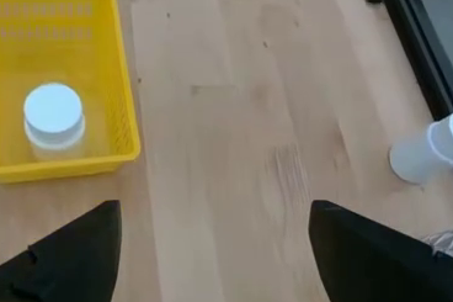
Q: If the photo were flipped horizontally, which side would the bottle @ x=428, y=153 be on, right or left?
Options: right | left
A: left
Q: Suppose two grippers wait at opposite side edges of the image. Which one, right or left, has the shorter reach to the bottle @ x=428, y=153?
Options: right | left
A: right
